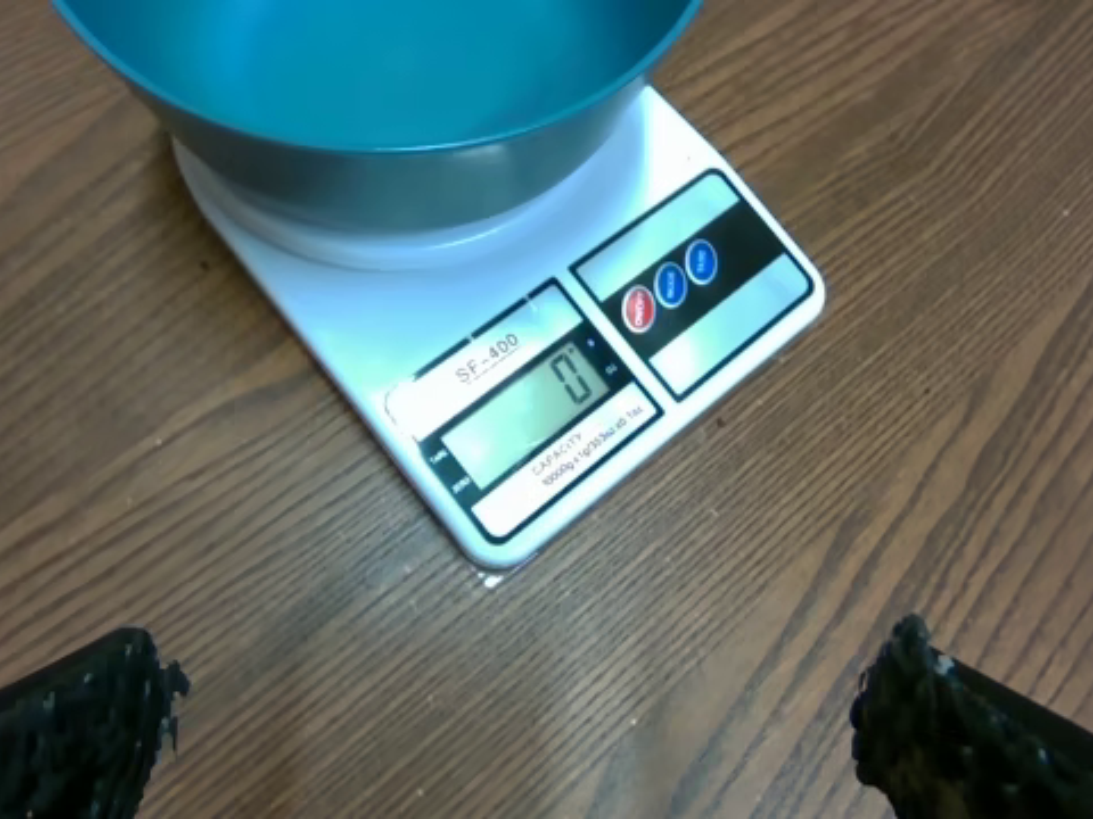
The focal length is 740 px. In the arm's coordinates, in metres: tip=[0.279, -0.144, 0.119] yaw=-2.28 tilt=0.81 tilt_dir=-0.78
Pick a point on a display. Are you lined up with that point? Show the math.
Display: pixel (559, 387)
Where the gripper would land, going straight down: (492, 676)
Gap right in the image ≈ 0.018 m
Gap up in the image ≈ 0.084 m
Image right, in the arm's axes = (cos(yaw), sin(yaw)) = (cos(-2.28), sin(-2.28)) = (-0.651, -0.759)
Image up, in the arm's axes = (-sin(yaw), cos(yaw)) = (0.759, -0.651)
Move = gap right × image right + gap up × image up = 0.018 × (-0.651, -0.759) + 0.084 × (0.759, -0.651) = (0.052, -0.068) m
Target = tip + move = (0.279, -0.144) + (0.052, -0.068) = (0.331, -0.212) m
Length of the move = √(0.052² + (-0.068)²) = 0.086 m
Lined up (within 0.02 m)? 0.086 ≥ 0.02, so no
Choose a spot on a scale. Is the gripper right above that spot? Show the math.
Scale: pixel (529, 340)
Where the gripper would land, going straight down: (492, 676)
Gap right in the image ≈ 0.009 m
Gap up in the image ≈ 0.099 m
Image right, in the arm's axes = (cos(yaw), sin(yaw)) = (cos(-2.28), sin(-2.28)) = (-0.651, -0.759)
Image up, in the arm's axes = (-sin(yaw), cos(yaw)) = (0.759, -0.651)
Move = gap right × image right + gap up × image up = 0.009 × (-0.651, -0.759) + 0.099 × (0.759, -0.651) = (0.069, -0.071) m
Target = tip + move = (0.279, -0.144) + (0.069, -0.071) = (0.348, -0.215) m
Length of the move = √(0.069² + (-0.071)²) = 0.099 m
Lined up (within 0.02 m)? 0.099 ≥ 0.02, so no
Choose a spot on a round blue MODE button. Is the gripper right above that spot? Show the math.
Round blue MODE button: pixel (670, 283)
Where the gripper would land, going straight down: (492, 676)
Gap right in the image ≈ 0.055 m
Gap up in the image ≈ 0.122 m
Image right, in the arm's axes = (cos(yaw), sin(yaw)) = (cos(-2.28), sin(-2.28)) = (-0.651, -0.759)
Image up, in the arm's axes = (-sin(yaw), cos(yaw)) = (0.759, -0.651)
Move = gap right × image right + gap up × image up = 0.055 × (-0.651, -0.759) + 0.122 × (0.759, -0.651) = (0.057, -0.121) m
Target = tip + move = (0.279, -0.144) + (0.057, -0.121) = (0.336, -0.265) m
Length of the move = √(0.057² + (-0.121)²) = 0.134 m
Lined up (within 0.02 m)? 0.134 ≥ 0.02, so no
